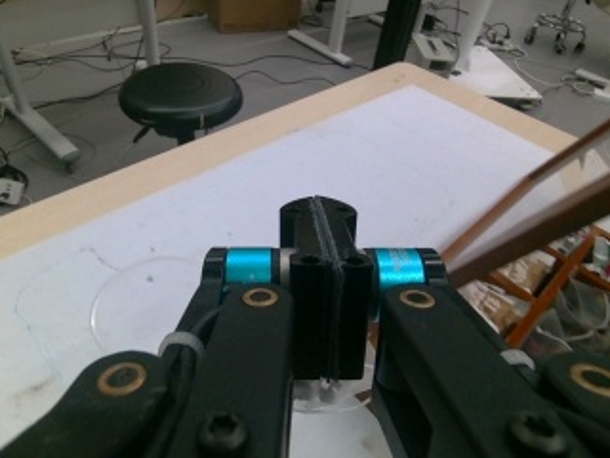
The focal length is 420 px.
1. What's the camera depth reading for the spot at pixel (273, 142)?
50.0 cm.
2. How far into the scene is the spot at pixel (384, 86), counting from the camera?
67.9 cm.
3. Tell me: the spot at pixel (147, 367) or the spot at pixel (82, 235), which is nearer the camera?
The spot at pixel (147, 367).
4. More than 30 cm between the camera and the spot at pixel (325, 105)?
Yep.
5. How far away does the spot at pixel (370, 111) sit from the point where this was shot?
58.4 cm.
